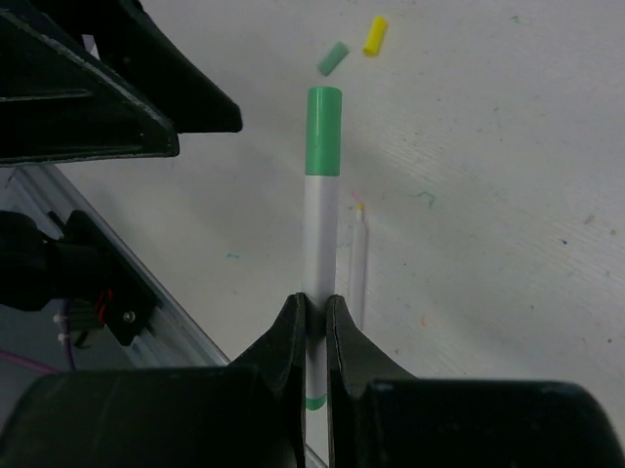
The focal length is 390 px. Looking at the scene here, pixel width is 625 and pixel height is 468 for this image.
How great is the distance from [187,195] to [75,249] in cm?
13.7

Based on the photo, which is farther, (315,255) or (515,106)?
(515,106)

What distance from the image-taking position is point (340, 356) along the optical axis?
87mm

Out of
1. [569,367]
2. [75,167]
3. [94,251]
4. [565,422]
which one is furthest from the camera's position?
[75,167]

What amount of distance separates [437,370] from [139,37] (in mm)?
279

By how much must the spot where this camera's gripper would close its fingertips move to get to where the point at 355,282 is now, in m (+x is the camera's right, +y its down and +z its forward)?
(0.031, 0.017, 0.167)

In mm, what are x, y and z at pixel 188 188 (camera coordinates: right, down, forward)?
(-145, -57, 422)

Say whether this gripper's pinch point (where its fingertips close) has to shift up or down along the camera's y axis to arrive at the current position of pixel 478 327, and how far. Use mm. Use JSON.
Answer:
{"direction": "down", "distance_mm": 44}

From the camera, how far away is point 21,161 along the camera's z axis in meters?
0.151

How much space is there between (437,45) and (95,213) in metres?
0.448

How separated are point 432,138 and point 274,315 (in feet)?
0.670

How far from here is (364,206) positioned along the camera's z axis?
1.060ft

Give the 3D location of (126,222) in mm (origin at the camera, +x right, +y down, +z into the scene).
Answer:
(-237, -21, 467)

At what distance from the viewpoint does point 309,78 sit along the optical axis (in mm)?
363

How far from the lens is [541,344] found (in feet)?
0.832

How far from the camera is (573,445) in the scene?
30 mm

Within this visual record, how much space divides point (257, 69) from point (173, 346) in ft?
0.991

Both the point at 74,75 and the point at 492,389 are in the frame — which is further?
the point at 74,75

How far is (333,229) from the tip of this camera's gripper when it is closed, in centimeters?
2.6

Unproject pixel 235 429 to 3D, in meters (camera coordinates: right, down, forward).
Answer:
(-0.008, 0.017, 0.034)

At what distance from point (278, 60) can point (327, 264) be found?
31.2 cm

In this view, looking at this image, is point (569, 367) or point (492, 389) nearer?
point (492, 389)

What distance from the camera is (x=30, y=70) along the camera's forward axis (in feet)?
0.455

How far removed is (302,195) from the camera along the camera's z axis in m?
0.353

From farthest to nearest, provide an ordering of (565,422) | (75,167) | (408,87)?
(75,167)
(408,87)
(565,422)

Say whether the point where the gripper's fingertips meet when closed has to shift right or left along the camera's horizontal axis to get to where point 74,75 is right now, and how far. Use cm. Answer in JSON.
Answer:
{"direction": "left", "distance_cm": 8.7}

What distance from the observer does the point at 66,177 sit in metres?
0.540
